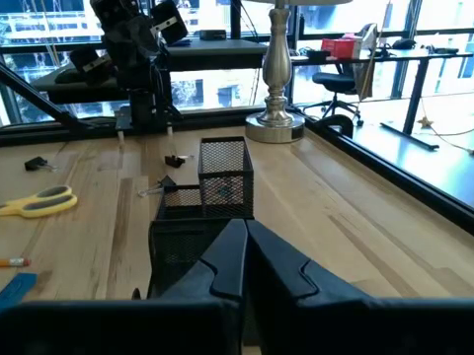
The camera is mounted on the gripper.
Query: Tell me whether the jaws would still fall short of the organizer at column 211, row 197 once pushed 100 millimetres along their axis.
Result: yes
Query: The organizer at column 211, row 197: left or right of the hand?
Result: Going by the photo, left.
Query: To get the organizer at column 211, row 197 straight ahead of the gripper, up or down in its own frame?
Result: It's down in the gripper's frame.
